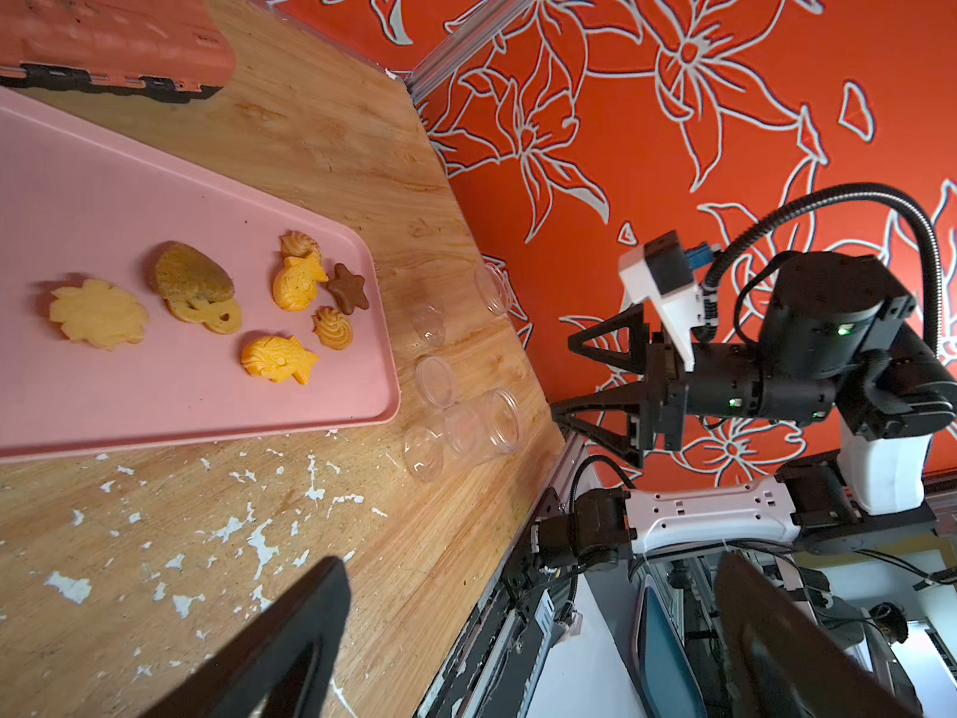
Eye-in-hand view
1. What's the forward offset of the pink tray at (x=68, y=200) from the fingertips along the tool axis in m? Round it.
0.22
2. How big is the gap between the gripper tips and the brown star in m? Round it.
0.40
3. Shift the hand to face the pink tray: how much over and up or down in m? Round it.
left 0.30, then up 0.05
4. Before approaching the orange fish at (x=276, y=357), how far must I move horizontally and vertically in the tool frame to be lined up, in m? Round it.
left 0.21, then down 0.07
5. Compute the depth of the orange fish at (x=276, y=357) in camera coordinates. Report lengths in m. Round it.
0.33
